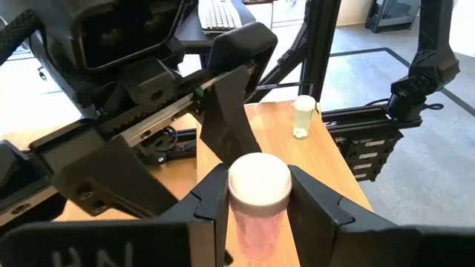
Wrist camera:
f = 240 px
### If a person carried the pale yellow bottle at 303,118 to the pink bottle at 258,194, would they be moving it farther from the camera or closer to the camera?
closer

### From the camera's view, does the gripper sit left or right of the pale yellow bottle at 303,118?
left

### To get to the pink bottle at 258,194, does the pale yellow bottle at 303,118 need to travel up or down in the frame?
down

